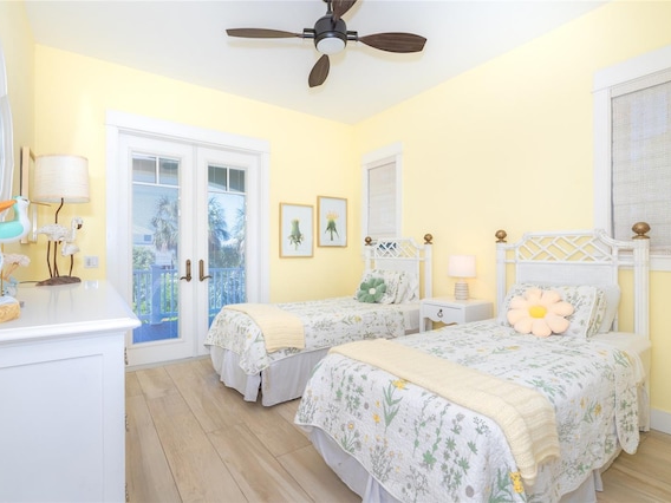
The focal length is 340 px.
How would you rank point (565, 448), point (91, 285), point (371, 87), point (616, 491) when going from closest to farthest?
point (565, 448)
point (616, 491)
point (91, 285)
point (371, 87)

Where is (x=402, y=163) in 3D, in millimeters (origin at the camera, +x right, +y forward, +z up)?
(780, 4058, 1039)

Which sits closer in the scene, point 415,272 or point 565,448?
point 565,448

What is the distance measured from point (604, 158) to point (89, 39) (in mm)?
4151

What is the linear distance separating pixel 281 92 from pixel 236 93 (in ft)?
1.67

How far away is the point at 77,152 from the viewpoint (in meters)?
2.99

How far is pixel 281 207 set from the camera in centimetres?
416

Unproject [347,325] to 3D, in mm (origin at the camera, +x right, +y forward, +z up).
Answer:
(101, 2915, -627)

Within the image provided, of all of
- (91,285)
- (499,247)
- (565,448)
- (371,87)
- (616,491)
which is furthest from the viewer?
(371,87)

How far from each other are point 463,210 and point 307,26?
7.08 feet

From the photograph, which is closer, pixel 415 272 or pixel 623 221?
pixel 623 221

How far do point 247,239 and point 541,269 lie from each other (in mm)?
2979

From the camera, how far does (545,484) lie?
4.22 feet

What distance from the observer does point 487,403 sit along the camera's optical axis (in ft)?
4.07

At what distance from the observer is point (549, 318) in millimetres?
2265

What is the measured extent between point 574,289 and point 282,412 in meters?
2.23

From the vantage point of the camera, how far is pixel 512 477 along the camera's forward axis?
112 cm

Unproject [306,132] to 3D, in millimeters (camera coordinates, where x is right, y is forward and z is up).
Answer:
(-379, 4388, 1529)

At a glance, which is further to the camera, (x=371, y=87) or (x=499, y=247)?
(x=371, y=87)

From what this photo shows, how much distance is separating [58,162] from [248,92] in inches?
82.9

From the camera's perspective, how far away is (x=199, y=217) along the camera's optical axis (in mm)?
3678

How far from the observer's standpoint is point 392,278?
3.67 meters

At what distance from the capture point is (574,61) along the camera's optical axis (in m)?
2.67
